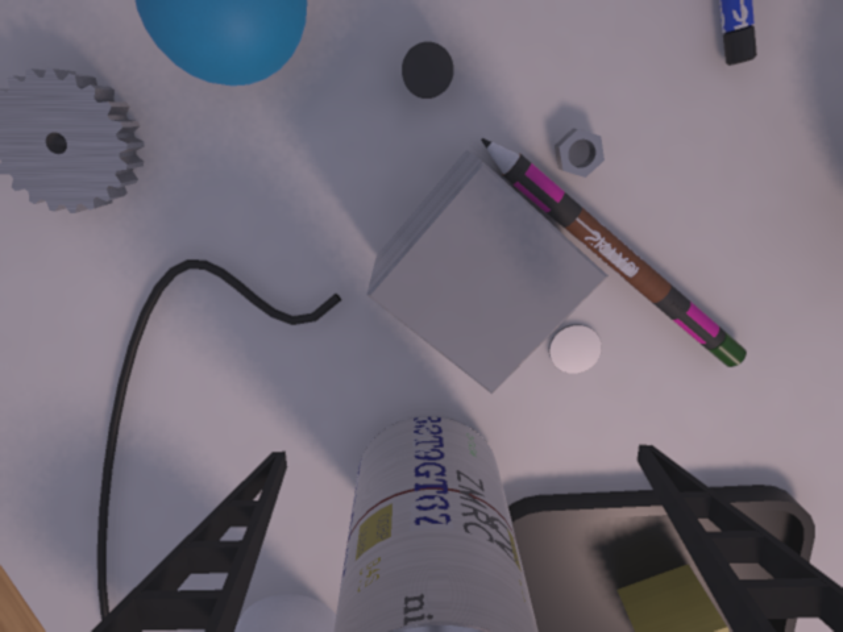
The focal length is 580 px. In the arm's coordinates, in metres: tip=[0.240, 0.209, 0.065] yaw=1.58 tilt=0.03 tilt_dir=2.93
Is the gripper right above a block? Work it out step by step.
Block: pixel (481, 274)
Going straight down, the gripper lands at: (444, 337)
Error right in the image ~ 0.009 m
Error up in the image ~ 0.044 m
Image right, in the arm's axes = (cos(yaw), sin(yaw)) = (cos(1.58), sin(1.58)) = (-0.009, 1.000)
Image up, in the arm's axes = (-sin(yaw), cos(yaw)) = (-1.000, -0.009)
Move = error right * image right + error up * image up = 0.009 * (-0.009, 1.000) + 0.044 * (-1.000, -0.009) = (-0.044, 0.009) m
New position = tip + move = (0.240, 0.209) + (-0.044, 0.009) = (0.196, 0.218) m
Distance to move = sqrt((-0.044)**2 + 0.009**2) = 0.045 m
Lined up (within 0.02 m)? 0.045 >= 0.02, so no
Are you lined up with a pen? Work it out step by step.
Pen: pixel (615, 254)
Going straight down, the gripper lands at: (444, 337)
Error right in the image ~ 0.068 m
Error up in the image ~ 0.038 m
Image right, in the arm's axes = (cos(yaw), sin(yaw)) = (cos(1.58), sin(1.58)) = (-0.009, 1.000)
Image up, in the arm's axes = (-sin(yaw), cos(yaw)) = (-1.000, -0.009)
Move = error right * image right + error up * image up = 0.068 * (-0.009, 1.000) + 0.038 * (-1.000, -0.009) = (-0.039, 0.068) m
New position = tip + move = (0.240, 0.209) + (-0.039, 0.068) = (0.201, 0.277) m
Distance to move = sqrt((-0.039)**2 + 0.068**2) = 0.078 m
Lined up (within 0.02 m)? 0.078 >= 0.02, so no
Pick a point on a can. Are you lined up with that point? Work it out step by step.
Can: pixel (431, 537)
Going straight down, the gripper lands at: (444, 337)
Error right in the image ~ -0.008 m
Error up in the image ~ -0.036 m
Image right, in the arm's axes = (cos(yaw), sin(yaw)) = (cos(1.58), sin(1.58)) = (-0.009, 1.000)
Image up, in the arm's axes = (-sin(yaw), cos(yaw)) = (-1.000, -0.009)
Move = error right * image right + error up * image up = -0.008 * (-0.009, 1.000) + (-0.036) * (-1.000, -0.009) = (0.036, -0.008) m
New position = tip + move = (0.240, 0.209) + (0.036, -0.008) = (0.276, 0.201) m
Distance to move = sqrt(0.036**2 + (-0.008)**2) = 0.037 m
Lined up (within 0.02 m)? 0.037 >= 0.02, so no
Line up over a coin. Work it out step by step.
Coin: pixel (574, 348)
Going straight down, the gripper lands at: (444, 337)
Error right in the image ~ 0.057 m
Error up in the image ~ -0.005 m
Image right, in the arm's axes = (cos(yaw), sin(yaw)) = (cos(1.58), sin(1.58)) = (-0.009, 1.000)
Image up, in the arm's axes = (-sin(yaw), cos(yaw)) = (-1.000, -0.009)
Move = error right * image right + error up * image up = 0.057 * (-0.009, 1.000) + (-0.005) * (-1.000, -0.009) = (0.004, 0.057) m
New position = tip + move = (0.240, 0.209) + (0.004, 0.057) = (0.244, 0.266) m
Distance to move = sqrt(0.004**2 + 0.057**2) = 0.057 m
Lined up before moving (within 0.02 m)? 0.057 >= 0.02, so no
